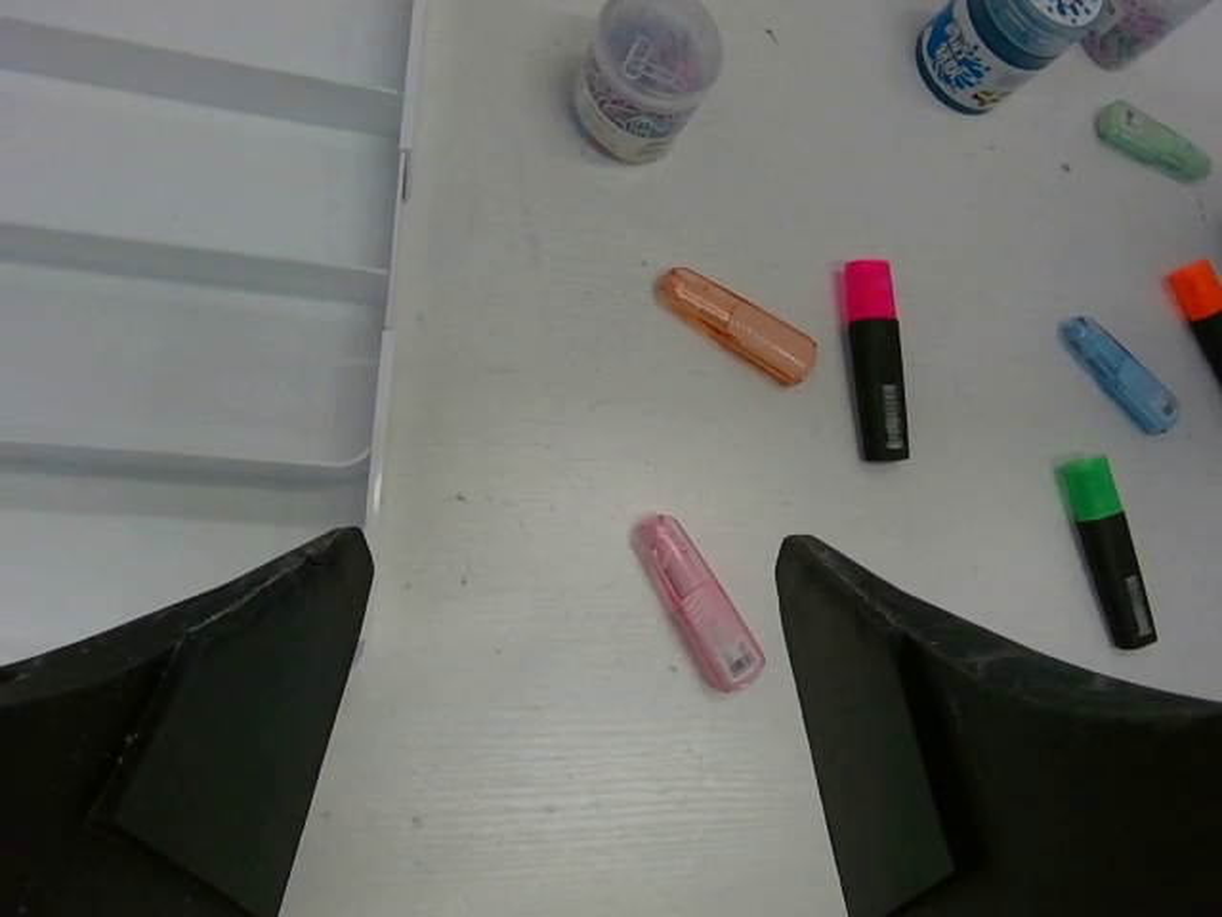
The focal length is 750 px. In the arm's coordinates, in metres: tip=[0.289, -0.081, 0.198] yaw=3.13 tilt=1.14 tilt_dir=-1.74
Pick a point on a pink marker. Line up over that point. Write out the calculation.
Pink marker: at (728, 654)
Spot straight below the gripper: (457, 597)
Offset right in the picture ≈ 0.117 m
Offset up in the picture ≈ -0.023 m
Picture right, in the arm's axes = (cos(yaw), sin(yaw)) = (cos(3.13), sin(3.13)) = (-1.000, 0.012)
Picture up, in the arm's axes = (-sin(yaw), cos(yaw)) = (-0.012, -1.000)
Move = offset right × picture right + offset up × picture up = 0.117 × (-1.000, 0.012) + (-0.023) × (-0.012, -1.000) = (-0.117, 0.024) m
Goal = tip + move = (0.289, -0.081) + (-0.117, 0.024) = (0.172, -0.057) m
Distance to move = √((-0.117)² + 0.024²) = 0.119 m
Lined up before the move (within 0.02 m)? 0.119 ≥ 0.02, so no
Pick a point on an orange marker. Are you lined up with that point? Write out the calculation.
Orange marker: at (718, 314)
Spot straight below the gripper: (457, 597)
Offset right in the picture ≈ 0.116 m
Offset up in the picture ≈ 0.135 m
Picture right, in the arm's axes = (cos(yaw), sin(yaw)) = (cos(3.13), sin(3.13)) = (-1.000, 0.012)
Picture up, in the arm's axes = (-sin(yaw), cos(yaw)) = (-0.012, -1.000)
Move = offset right × picture right + offset up × picture up = 0.116 × (-1.000, 0.012) + 0.135 × (-0.012, -1.000) = (-0.118, -0.134) m
Goal = tip + move = (0.289, -0.081) + (-0.118, -0.134) = (0.171, -0.215) m
Distance to move = √((-0.118)² + (-0.134)²) = 0.179 m
Lined up (within 0.02 m)? 0.179 ≥ 0.02, so no
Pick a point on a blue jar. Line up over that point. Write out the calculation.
Blue jar: at (982, 48)
Spot straight below the gripper: (457, 597)
Offset right in the picture ≈ 0.263 m
Offset up in the picture ≈ 0.295 m
Picture right, in the arm's axes = (cos(yaw), sin(yaw)) = (cos(3.13), sin(3.13)) = (-1.000, 0.012)
Picture up, in the arm's axes = (-sin(yaw), cos(yaw)) = (-0.012, -1.000)
Move = offset right × picture right + offset up × picture up = 0.263 × (-1.000, 0.012) + 0.295 × (-0.012, -1.000) = (-0.267, -0.292) m
Goal = tip + move = (0.289, -0.081) + (-0.267, -0.292) = (0.022, -0.373) m
Distance to move = √((-0.267)² + (-0.292)²) = 0.396 m
Lined up before the move (within 0.02 m)? 0.396 ≥ 0.02, so no
